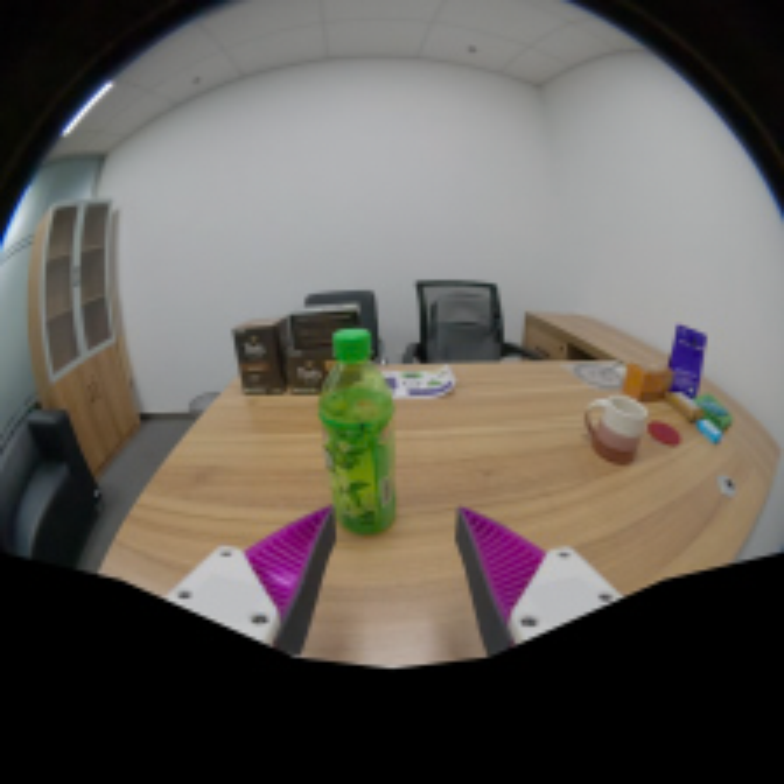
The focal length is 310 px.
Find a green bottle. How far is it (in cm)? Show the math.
Location: (358, 435)
Endpoints: (323, 432), (390, 432)
Span in pixels = 390 - 323 = 67 px
Real span: about 5.5 cm
Distance from the camera = focal length * real span / span in pixels = 310 * 5.5 / 67 = 25.4 cm
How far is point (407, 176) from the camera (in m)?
1.425
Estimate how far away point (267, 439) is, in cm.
45.6
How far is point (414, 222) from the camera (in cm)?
153.6
